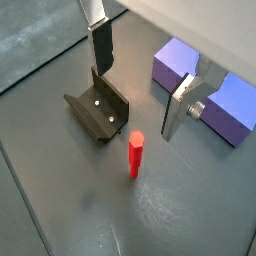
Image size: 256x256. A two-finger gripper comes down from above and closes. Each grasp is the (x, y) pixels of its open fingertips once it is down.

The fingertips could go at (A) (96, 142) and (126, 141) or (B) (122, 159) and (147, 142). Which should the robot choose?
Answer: B

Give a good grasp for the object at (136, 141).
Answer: [[121, 150], [149, 154]]

